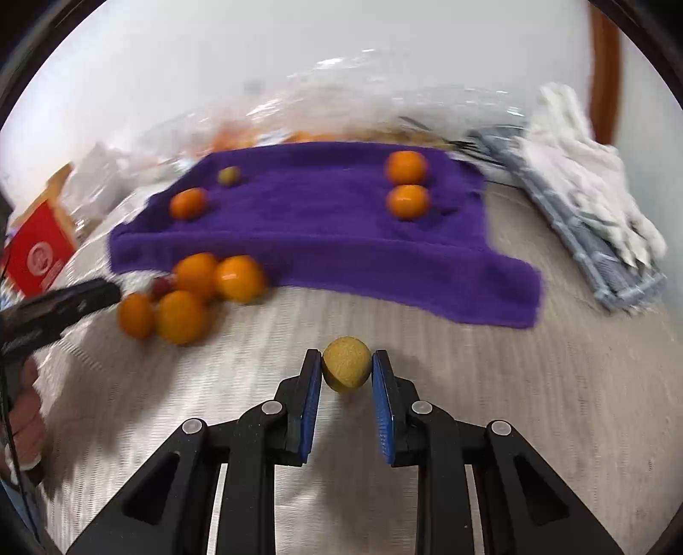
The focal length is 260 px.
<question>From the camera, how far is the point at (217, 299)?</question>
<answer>About 177 mm.</answer>
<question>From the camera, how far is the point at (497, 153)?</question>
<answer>About 266 mm.</answer>
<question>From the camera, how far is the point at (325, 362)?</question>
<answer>About 113 mm.</answer>
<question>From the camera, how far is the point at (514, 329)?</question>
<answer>About 149 mm.</answer>
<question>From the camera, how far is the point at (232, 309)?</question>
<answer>About 171 mm.</answer>
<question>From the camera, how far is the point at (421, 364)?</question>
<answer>About 139 mm.</answer>
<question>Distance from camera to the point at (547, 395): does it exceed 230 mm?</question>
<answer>No.</answer>
